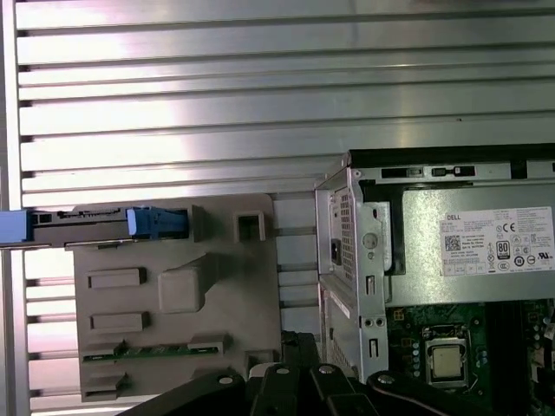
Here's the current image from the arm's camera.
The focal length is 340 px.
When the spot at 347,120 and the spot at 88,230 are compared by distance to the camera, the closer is the spot at 88,230.
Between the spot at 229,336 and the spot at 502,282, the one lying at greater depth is the spot at 229,336.
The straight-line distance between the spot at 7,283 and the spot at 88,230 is 0.239 meters.
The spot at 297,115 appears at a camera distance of 0.386 meters.
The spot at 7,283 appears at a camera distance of 0.372 meters.
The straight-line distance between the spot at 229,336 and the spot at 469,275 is 0.249 meters.
